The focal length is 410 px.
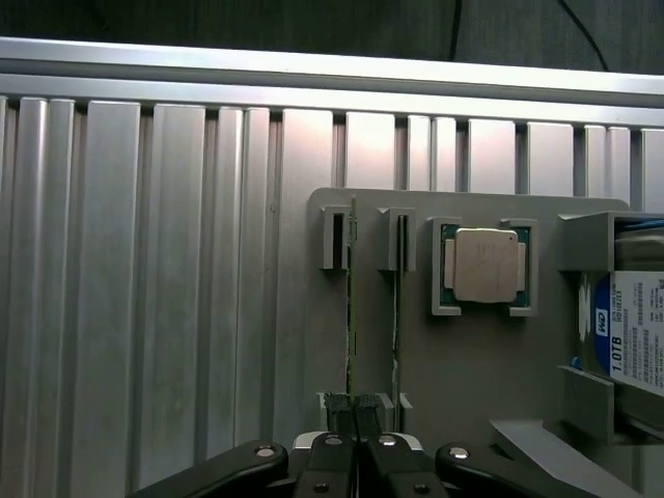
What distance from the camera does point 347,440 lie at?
0.110 m

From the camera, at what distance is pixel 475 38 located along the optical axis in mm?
1167

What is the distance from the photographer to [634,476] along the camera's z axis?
26.2 centimetres

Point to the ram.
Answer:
(351, 301)

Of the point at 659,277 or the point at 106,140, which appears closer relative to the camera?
the point at 659,277

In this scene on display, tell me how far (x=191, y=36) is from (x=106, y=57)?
99.3 centimetres

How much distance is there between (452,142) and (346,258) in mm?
109

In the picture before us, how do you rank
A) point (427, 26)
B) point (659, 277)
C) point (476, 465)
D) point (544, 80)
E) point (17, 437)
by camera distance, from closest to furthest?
point (476, 465) → point (659, 277) → point (17, 437) → point (544, 80) → point (427, 26)

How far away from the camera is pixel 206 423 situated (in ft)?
0.806

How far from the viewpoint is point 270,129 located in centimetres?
25.9

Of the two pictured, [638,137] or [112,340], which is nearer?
[112,340]

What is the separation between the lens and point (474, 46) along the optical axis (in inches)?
45.89

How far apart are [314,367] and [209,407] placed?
0.225ft

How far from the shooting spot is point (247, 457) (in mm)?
97

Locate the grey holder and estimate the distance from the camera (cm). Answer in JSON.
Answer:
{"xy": [455, 364], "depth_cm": 24.9}

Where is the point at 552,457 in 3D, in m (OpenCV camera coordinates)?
(0.115, 0.105, 0.209)

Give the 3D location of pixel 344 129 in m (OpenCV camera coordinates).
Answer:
(0.009, -0.080, 0.261)

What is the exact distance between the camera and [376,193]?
25.2 centimetres

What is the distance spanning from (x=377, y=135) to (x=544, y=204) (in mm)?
115
